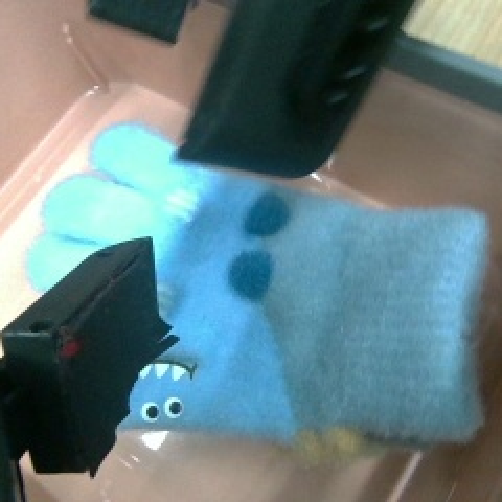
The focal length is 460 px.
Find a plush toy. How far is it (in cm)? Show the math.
Position in the image: (318, 287)
Edges: (239, 435), (278, 187)
Apparent span = √((278 − 239)² + (435 − 187)²) = 251 px
Real span ≈ 6.9 cm
Distance from the camera = focal length × real span ÷ apparent span = 460 × 6.9 ÷ 251 = 12.6 cm
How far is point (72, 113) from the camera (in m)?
0.243
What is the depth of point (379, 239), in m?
0.119
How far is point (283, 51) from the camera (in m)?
0.061
